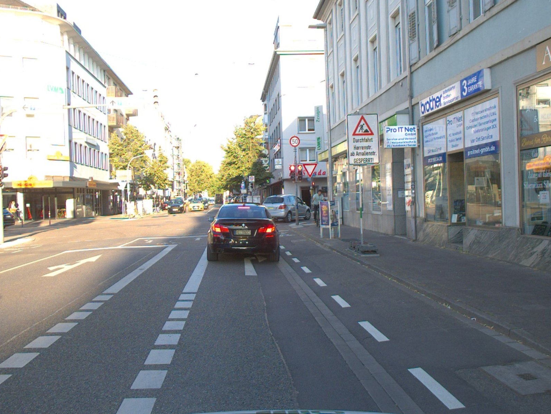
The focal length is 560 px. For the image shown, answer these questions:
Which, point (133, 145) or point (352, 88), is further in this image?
point (133, 145)

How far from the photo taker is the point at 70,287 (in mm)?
10151

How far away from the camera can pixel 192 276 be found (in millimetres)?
11547

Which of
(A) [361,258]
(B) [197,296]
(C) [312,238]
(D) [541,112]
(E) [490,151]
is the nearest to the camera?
(B) [197,296]

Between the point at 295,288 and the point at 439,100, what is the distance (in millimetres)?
6971

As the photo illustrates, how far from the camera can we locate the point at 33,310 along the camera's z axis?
8.03m

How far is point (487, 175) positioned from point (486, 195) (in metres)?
0.46

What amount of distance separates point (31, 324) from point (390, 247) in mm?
10221

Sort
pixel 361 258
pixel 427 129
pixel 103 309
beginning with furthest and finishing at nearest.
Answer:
pixel 427 129, pixel 361 258, pixel 103 309

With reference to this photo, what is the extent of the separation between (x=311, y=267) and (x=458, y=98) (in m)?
5.13

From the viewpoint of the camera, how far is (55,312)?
25.8ft

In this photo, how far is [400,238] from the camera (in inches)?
697

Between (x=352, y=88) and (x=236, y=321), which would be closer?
(x=236, y=321)

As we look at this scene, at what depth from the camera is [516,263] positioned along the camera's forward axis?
1087 centimetres

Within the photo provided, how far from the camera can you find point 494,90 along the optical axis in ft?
38.2

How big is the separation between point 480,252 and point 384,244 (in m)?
4.16

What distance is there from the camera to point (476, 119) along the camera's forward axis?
12635mm

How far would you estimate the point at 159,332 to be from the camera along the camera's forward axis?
6604 mm

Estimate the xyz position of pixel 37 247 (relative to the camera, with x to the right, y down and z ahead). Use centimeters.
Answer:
(-924, 150, 2154)

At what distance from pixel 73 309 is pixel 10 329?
1.31 meters

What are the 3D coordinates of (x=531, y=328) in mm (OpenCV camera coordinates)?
(2700, 1218, 5882)

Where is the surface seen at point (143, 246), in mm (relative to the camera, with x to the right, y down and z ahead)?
(-4564, 1302, 19114)

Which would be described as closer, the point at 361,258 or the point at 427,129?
the point at 361,258
